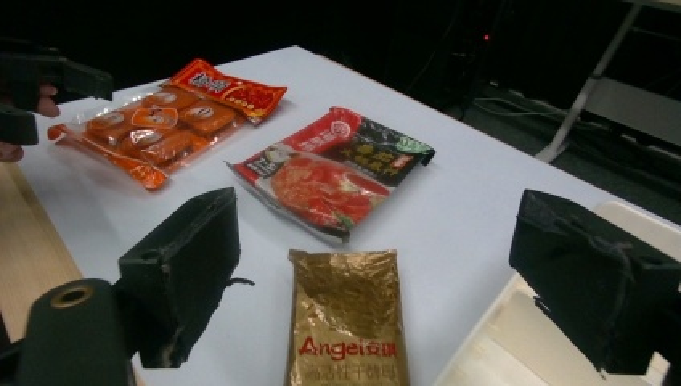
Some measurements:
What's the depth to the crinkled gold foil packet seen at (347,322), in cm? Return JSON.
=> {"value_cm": 25.0}
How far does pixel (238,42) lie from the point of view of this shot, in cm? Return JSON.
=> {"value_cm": 135.7}
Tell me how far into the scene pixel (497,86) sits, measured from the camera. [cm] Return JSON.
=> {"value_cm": 220.6}
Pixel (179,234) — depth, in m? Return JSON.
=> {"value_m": 0.068}
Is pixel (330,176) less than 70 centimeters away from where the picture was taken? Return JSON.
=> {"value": true}
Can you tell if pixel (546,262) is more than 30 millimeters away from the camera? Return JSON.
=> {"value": true}
